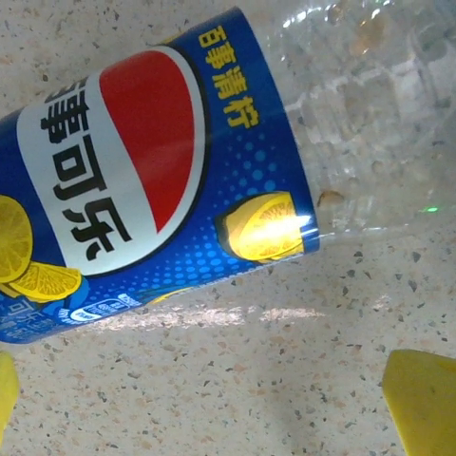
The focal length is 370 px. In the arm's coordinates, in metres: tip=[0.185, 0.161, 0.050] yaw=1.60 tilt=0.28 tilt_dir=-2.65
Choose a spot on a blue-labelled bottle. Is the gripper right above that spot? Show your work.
Blue-labelled bottle: pixel (285, 128)
Spot straight below the gripper: (212, 303)
Gap right in the image ≈ 0.018 m
Gap up in the image ≈ 0.057 m
Image right, in the arm's axes = (cos(yaw), sin(yaw)) = (cos(1.60), sin(1.60)) = (-0.029, 1.000)
Image up, in the arm's axes = (-sin(yaw), cos(yaw)) = (-1.000, -0.029)
Move = gap right * image right + gap up * image up = 0.018 * (-0.029, 1.000) + 0.057 * (-1.000, -0.029) = (-0.058, 0.016) m
Goal = tip + move = (0.185, 0.161) + (-0.058, 0.016) = (0.127, 0.177) m
Distance to move = sqrt((-0.058)^2 + 0.016^2) = 0.060 m
Lined up (within 0.02 m)? 0.060 >= 0.02, so no
